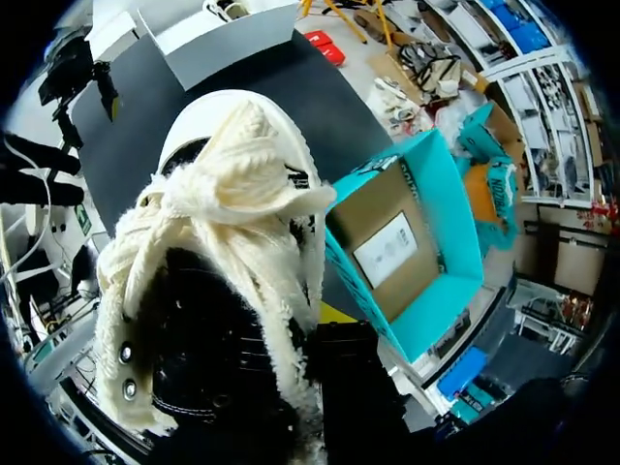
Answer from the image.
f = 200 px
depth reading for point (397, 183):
0.449 m
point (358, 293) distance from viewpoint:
0.345 m
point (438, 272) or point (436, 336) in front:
Point (436, 336)
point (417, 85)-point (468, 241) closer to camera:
Point (468, 241)
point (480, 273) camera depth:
0.384 m
